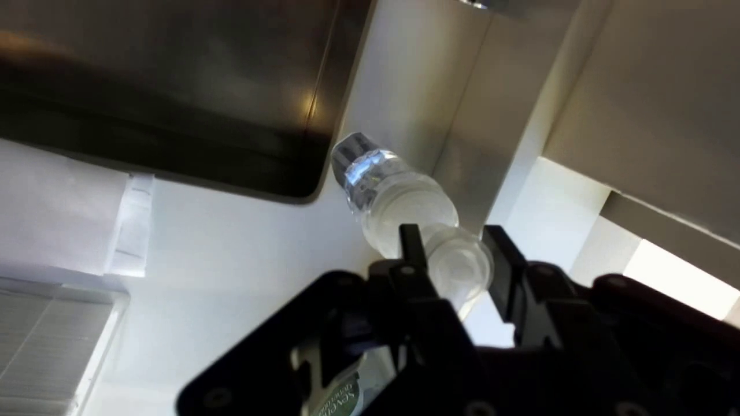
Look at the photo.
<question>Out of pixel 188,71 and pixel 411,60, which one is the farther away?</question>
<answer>Pixel 188,71.</answer>
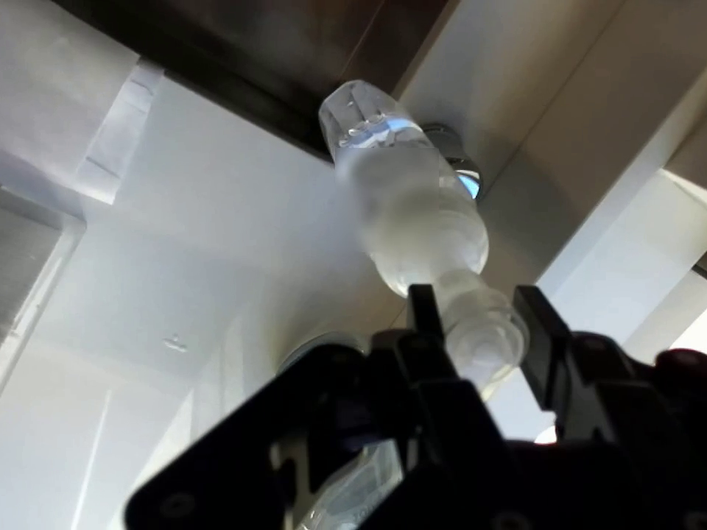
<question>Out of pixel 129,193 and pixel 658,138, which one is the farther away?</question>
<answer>Pixel 129,193.</answer>
